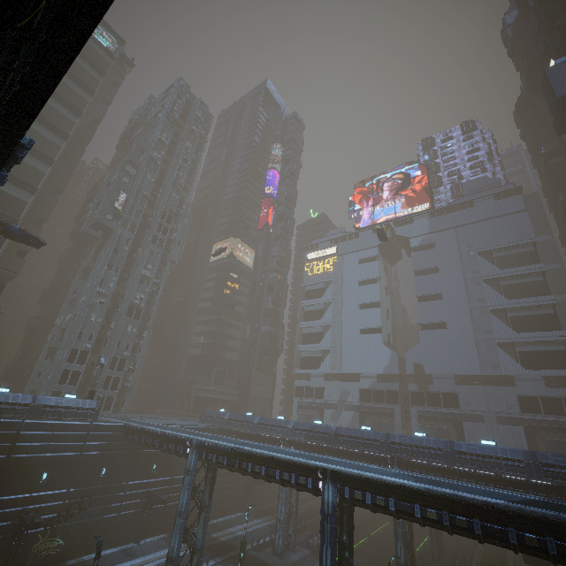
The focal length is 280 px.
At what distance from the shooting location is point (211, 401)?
2398 inches

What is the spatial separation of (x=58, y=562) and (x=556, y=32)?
282ft

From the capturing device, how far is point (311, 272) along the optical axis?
7862 centimetres

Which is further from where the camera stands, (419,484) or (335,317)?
(335,317)

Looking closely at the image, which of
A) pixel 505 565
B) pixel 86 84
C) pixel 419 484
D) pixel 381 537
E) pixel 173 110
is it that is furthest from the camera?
pixel 173 110

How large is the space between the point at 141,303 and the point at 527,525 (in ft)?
177

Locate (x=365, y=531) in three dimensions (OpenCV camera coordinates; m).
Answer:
(12.70, 38.24, 43.47)

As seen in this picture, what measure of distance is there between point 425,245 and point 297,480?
57.7 meters

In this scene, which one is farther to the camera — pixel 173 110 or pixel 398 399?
pixel 173 110

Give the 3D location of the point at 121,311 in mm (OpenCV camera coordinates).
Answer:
(-28266, 5034, 49562)

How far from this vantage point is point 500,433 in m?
43.9

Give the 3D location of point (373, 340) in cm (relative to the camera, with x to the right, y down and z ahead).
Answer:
(1957, 1251, 6109)

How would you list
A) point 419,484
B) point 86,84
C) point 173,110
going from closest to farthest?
point 419,484 < point 86,84 < point 173,110

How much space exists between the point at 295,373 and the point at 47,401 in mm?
50220

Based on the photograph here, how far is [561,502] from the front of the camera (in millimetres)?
14984

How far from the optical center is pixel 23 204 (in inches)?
1674

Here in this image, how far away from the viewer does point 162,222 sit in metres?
58.1

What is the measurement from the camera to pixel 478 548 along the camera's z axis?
134 feet

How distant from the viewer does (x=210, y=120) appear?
7775 centimetres

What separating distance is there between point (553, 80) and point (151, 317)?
2773 inches

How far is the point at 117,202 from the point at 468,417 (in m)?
72.3

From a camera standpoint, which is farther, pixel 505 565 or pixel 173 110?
pixel 173 110

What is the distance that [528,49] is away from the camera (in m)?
52.8
